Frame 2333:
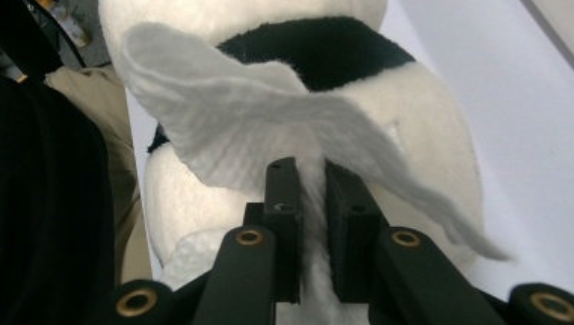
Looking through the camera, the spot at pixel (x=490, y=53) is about 24.7 centimetres away.
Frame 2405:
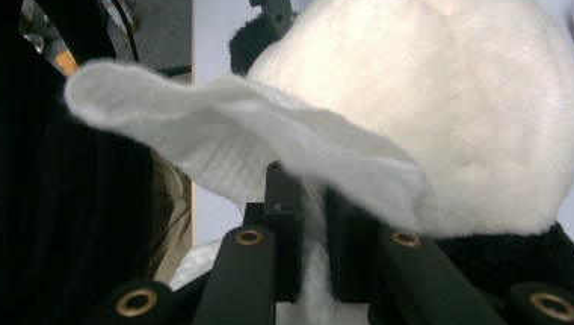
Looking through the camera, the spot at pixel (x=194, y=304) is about 6.3 centimetres away.
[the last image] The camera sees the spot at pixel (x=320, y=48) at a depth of 13.0 centimetres.
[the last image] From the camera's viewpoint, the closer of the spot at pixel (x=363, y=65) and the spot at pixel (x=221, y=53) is the spot at pixel (x=363, y=65).
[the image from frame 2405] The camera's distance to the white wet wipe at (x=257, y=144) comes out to 11.4 centimetres.
